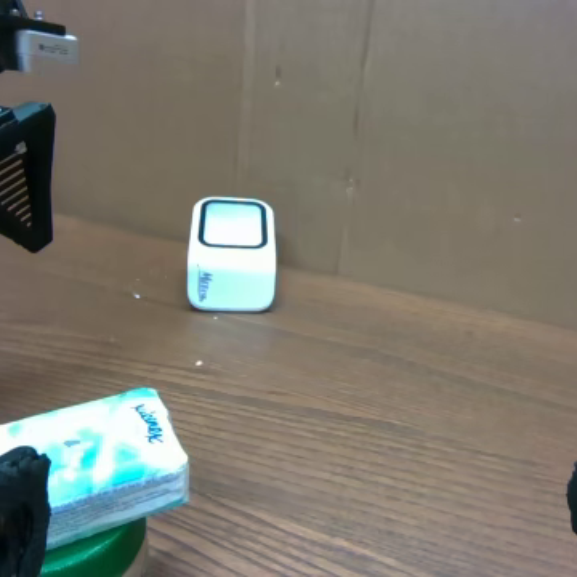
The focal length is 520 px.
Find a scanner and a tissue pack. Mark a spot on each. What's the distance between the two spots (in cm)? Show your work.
Scanner: at (233, 254), depth: about 52.8 cm
Tissue pack: at (79, 457), depth: about 19.6 cm
Difference in the image plane: about 9.8 cm
Depth difference = 52.8 - 19.6 = 33.2 cm
Distance = sqrt(difference in the image plane^2 + depth difference^2) = sqrt(9.8^2 + 33.2^2) = 34.6 cm
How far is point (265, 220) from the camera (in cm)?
57.6
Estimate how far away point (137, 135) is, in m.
0.684
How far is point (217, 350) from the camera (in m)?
0.474
